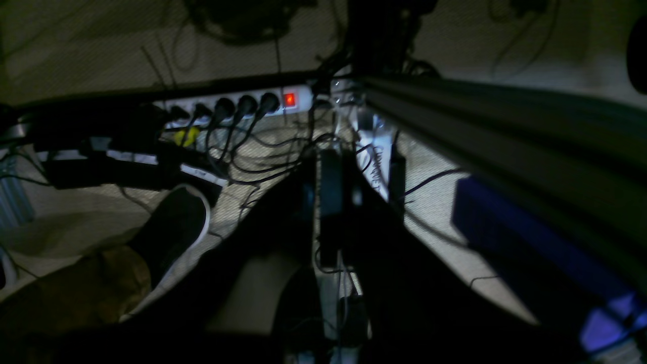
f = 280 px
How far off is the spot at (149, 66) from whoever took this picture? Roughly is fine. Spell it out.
eleven inches
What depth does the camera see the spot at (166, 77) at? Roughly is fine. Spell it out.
eleven inches
